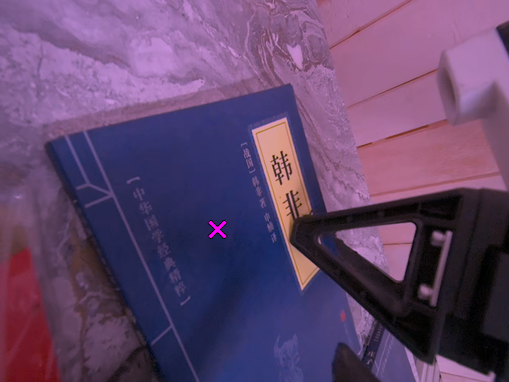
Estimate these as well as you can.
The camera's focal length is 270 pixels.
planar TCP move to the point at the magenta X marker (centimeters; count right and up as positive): (-0.9, 2.6)
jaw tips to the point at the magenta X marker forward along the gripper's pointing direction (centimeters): 4.0
